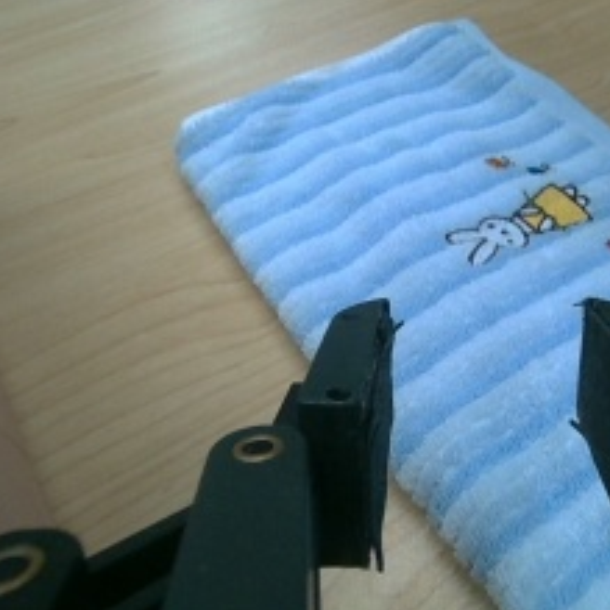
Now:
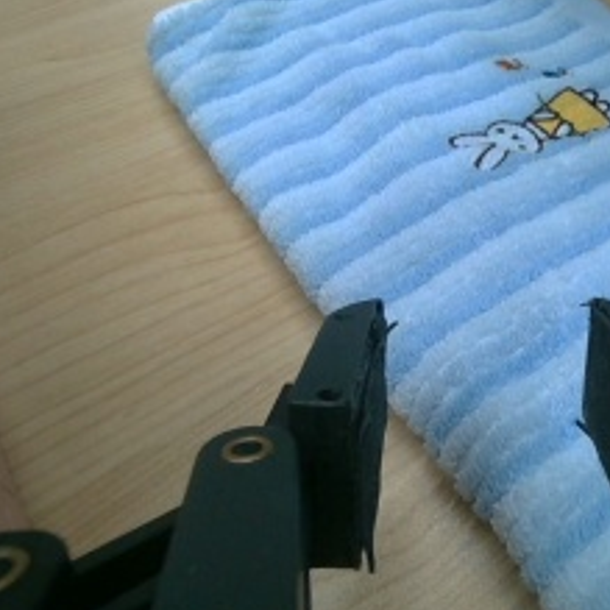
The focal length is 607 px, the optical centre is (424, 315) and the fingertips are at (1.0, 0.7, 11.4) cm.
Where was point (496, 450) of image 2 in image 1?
[489, 523]
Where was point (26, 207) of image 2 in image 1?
[69, 297]
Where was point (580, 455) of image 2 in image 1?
[563, 526]
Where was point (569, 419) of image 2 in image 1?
[553, 491]
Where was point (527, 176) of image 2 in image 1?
[515, 270]
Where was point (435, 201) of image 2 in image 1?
[434, 295]
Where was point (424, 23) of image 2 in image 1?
[422, 124]
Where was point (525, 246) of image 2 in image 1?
[513, 336]
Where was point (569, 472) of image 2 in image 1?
[553, 541]
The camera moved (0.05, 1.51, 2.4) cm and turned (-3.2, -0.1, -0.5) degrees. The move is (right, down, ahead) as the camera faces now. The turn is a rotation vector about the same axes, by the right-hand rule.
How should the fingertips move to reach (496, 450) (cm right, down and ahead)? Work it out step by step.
Same point in image 1: (489, 523)
Lens distortion: small
Without the rotation = (489, 523) rotated by (3.2, 0.1, 0.5) degrees = (487, 486)
Disparity in y = 486 − 450 = 36 px
Pixels from centre = 486 − 315 = 171 px
Depth = (focal length × move down − pixels from centre × move ahead) ÷ disparity = (607 × 1.51 − 171 × 2.4) ÷ 36 = (916.57 − 410.4) ÷ 36 = 506.17 ÷ 36 = 14.1 cm
Right of the camera = (x − centre x) × depth ÷ focal length = (496 − 424) × 14.1 ÷ 607 = 1.7 cm
Down from the camera = (y − centre y) × depth ÷ focal length = (450 − 315) × 14.1 ÷ 607 = 3.1 cm
Offset = (right, down, depth) − fingertips = (1.7, 3.1, 14.1) − (1.0, 0.7, 11.4) = (0.7, 2.4, 2.7) cm
Is that point where the fingertips would close? no
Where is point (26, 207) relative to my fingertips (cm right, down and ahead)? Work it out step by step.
Same point in image 1: (69, 297)
Lens distortion: small
Without the rotation = (69, 297) rotated by (3.2, 0.1, 0.5) degrees = (70, 260)
Disparity in y = 260 − 207 = 53 px
Pixels from centre = 260 − 315 = -55 px
Depth = (focal length × move down − pixels from centre × move ahead) ÷ disparity = (607 × 1.51 − (-55) × 2.4) ÷ 53 = (916.57 − (-132)) ÷ 53 = 1048.57 ÷ 53 = 19.8 cm
Right of the camera = (x − centre x) × depth ÷ focal length = (26 − 424) × 19.8 ÷ 607 = -13.0 cm
Down from the camera = (y − centre y) × depth ÷ focal length = (207 − 315) × 19.8 ÷ 607 = -3.5 cm
Offset = (right, down, depth) − fingertips = (-13.0, -3.5, 19.8) − (1.0, 0.7, 11.4) = (-14.0, -4.2, 8.4) cm
Is that point where the fingertips would close? no
